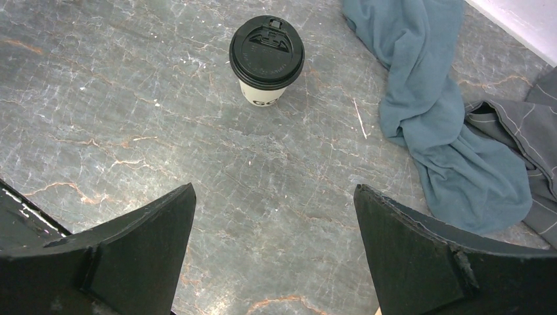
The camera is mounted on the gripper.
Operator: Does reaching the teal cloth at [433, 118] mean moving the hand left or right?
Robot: right
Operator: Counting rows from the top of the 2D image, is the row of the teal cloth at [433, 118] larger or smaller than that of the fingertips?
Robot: smaller
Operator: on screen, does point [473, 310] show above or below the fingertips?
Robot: below
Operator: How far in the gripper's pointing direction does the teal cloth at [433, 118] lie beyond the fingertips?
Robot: 22.6 cm
